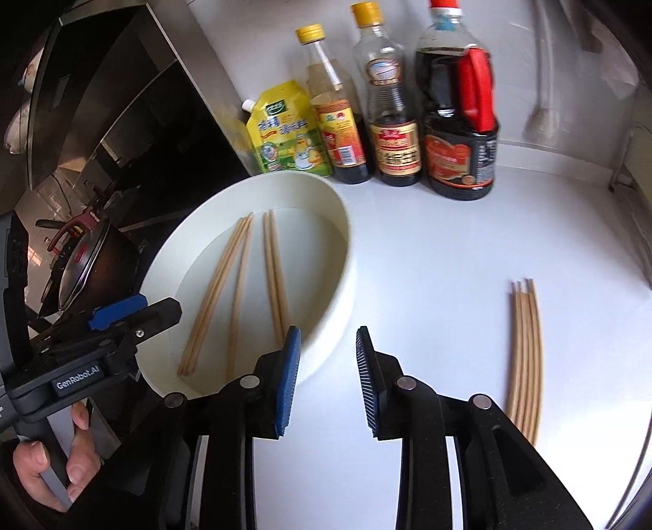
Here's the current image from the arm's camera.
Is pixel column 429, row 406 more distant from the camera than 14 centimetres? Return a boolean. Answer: false
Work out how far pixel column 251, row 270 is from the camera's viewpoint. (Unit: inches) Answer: 11.7
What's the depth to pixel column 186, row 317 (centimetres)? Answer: 29.1
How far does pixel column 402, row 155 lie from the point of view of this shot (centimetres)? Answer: 28.4
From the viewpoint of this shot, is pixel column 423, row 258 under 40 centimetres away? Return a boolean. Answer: true
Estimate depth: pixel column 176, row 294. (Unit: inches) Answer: 12.7
